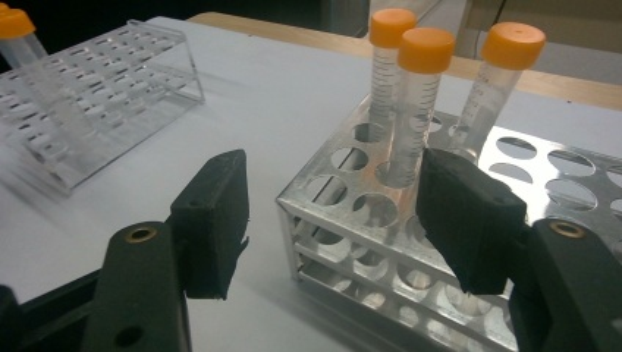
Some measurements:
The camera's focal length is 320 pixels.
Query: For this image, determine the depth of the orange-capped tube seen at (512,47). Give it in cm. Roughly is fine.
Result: 12 centimetres.
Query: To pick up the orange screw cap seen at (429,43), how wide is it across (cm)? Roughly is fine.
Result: 2 centimetres.
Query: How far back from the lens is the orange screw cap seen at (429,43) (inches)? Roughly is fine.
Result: 5 inches.
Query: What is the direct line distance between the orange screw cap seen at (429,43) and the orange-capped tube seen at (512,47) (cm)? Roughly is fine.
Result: 3 centimetres.
